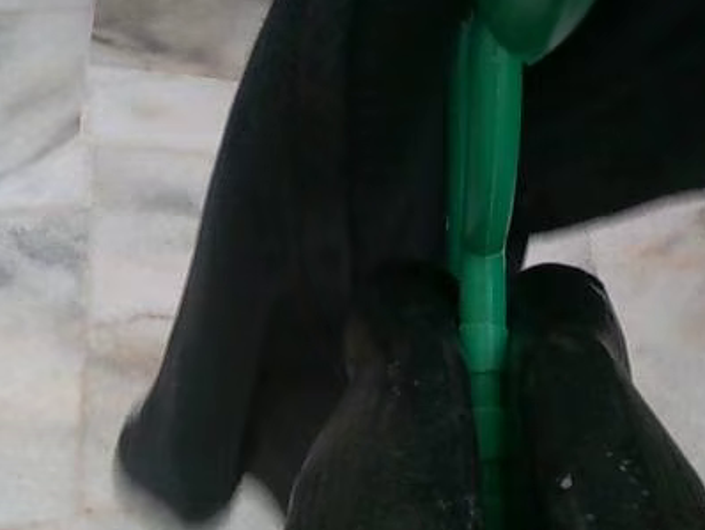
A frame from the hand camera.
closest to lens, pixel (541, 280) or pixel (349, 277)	Pixel (541, 280).
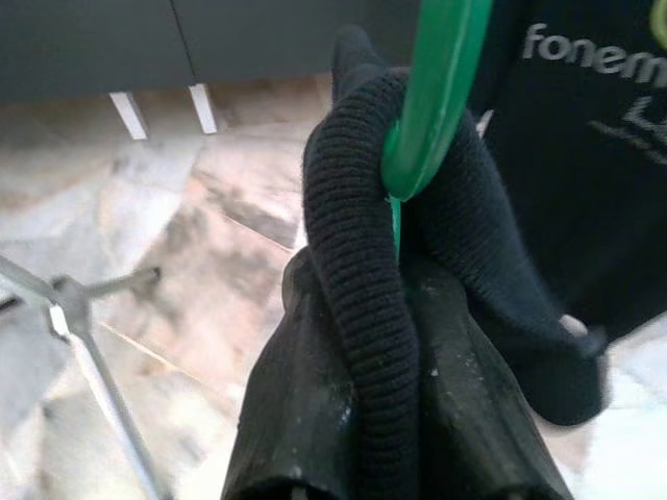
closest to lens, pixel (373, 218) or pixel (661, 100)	Pixel (373, 218).
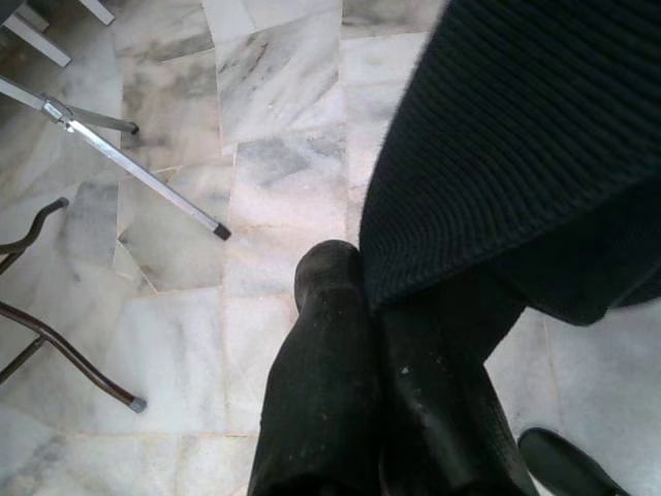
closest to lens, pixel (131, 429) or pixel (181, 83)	Pixel (131, 429).
